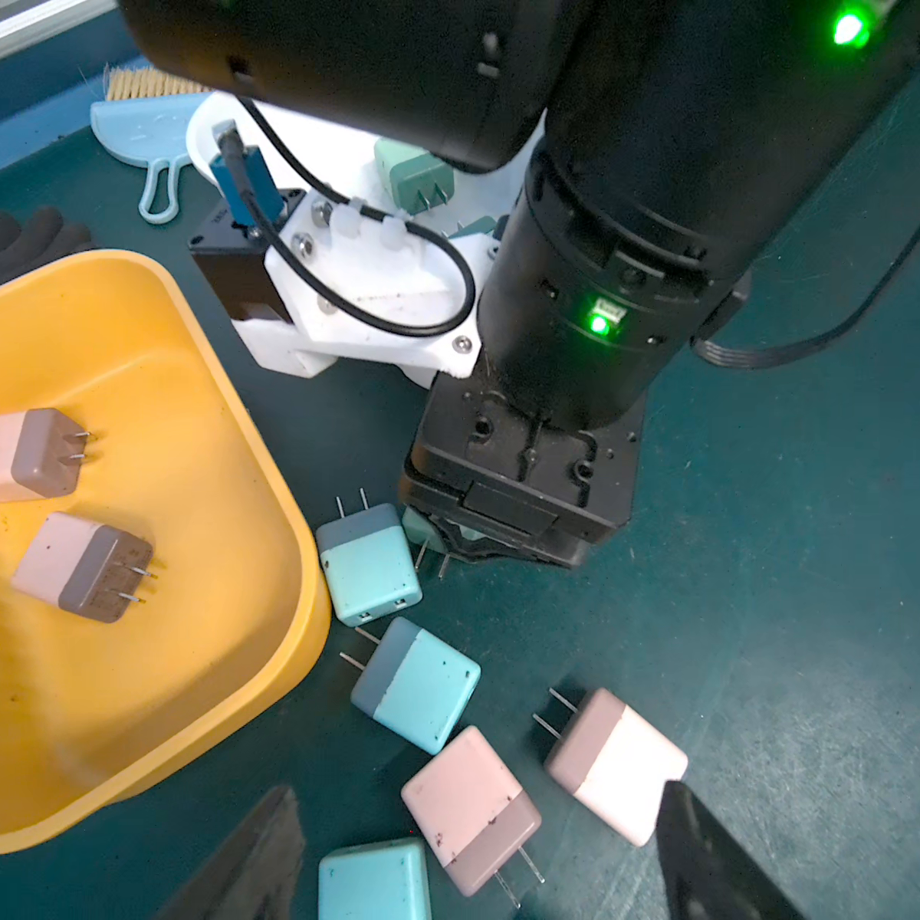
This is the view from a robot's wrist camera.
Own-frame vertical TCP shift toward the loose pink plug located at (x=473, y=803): Down.
